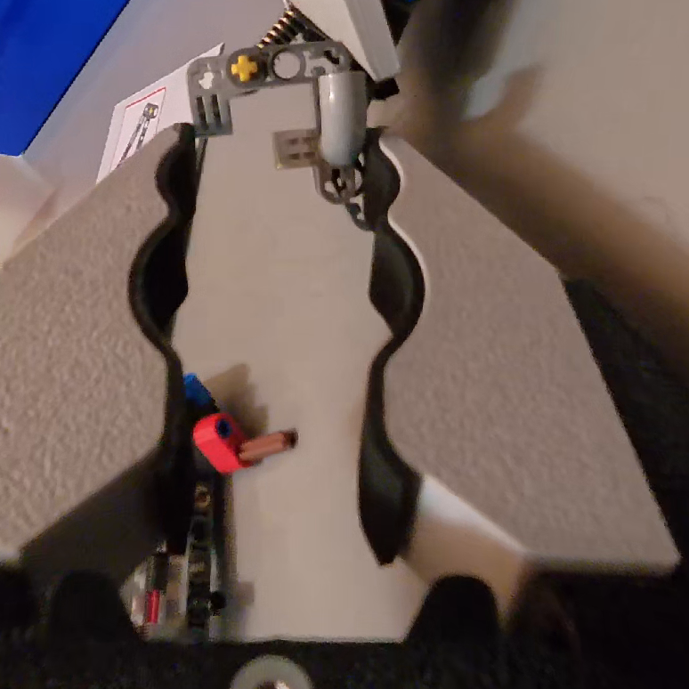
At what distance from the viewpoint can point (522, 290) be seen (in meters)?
0.097

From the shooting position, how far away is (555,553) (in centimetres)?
7.0

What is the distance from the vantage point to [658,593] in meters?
0.069

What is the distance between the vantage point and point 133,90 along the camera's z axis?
30.1 centimetres

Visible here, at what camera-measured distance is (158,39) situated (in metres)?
0.288

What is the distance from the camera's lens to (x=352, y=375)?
0.163m

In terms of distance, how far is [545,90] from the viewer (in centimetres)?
13.0

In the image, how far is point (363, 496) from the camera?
0.089 metres
